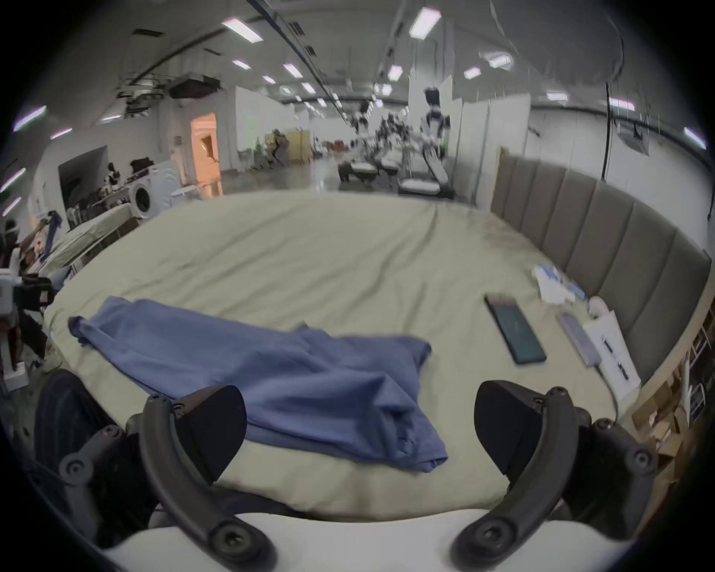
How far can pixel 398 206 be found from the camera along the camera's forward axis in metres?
0.863

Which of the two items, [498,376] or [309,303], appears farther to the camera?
[309,303]

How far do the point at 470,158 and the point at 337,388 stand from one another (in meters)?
4.082

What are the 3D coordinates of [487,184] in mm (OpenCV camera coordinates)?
(1937, -1522, 2539)

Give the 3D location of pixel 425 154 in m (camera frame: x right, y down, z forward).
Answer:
(0.830, -1.604, 2.174)

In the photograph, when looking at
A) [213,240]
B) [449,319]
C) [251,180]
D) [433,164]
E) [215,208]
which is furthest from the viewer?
[251,180]

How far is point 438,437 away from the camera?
6.72 inches

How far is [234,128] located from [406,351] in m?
8.046

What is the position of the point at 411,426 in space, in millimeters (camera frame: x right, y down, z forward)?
(54, 140, 177)

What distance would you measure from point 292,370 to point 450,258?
44.2cm

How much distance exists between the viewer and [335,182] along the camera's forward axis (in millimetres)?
3923

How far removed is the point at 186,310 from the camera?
0.283 metres

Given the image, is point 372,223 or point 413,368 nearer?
point 413,368

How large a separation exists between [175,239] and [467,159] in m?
4.131

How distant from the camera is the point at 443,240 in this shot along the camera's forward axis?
58.6 cm

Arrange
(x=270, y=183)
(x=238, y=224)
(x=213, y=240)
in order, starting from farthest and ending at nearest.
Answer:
(x=270, y=183)
(x=238, y=224)
(x=213, y=240)

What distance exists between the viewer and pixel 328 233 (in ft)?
1.872

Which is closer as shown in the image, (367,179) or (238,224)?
(238,224)

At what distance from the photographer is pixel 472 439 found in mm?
175

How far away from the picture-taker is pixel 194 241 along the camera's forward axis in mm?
514

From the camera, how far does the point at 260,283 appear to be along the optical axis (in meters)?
0.371

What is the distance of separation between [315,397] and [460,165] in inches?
173.66

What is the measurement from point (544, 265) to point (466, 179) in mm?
3523
